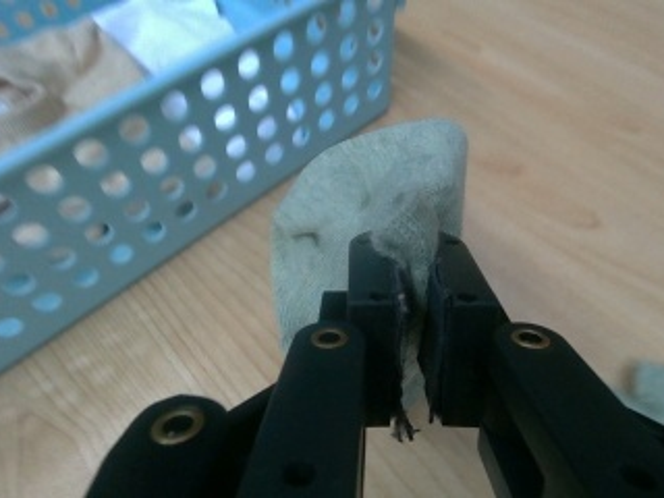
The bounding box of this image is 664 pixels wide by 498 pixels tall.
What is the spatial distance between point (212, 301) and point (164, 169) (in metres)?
0.058

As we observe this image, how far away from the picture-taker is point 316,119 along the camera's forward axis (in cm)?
20.2

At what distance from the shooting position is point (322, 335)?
73mm

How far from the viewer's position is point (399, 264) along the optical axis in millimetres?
89

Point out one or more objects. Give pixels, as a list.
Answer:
- crumpled grey-green fabric sock (376, 218)

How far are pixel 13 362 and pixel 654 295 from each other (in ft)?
0.832

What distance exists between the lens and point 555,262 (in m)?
0.184

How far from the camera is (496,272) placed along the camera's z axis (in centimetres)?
18.4

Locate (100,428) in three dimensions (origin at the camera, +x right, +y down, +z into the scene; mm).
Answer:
(-84, 65, 168)

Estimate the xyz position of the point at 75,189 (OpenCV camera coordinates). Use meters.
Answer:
(-0.081, -0.019, 0.147)

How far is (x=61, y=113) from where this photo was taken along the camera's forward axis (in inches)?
8.50

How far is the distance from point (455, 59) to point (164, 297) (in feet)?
0.668

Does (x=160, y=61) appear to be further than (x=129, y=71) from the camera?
Yes

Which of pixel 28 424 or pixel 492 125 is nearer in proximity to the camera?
pixel 28 424

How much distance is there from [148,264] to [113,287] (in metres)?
0.016

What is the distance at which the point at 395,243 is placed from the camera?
0.089 m

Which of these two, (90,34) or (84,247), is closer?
(84,247)

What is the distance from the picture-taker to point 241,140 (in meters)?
0.186
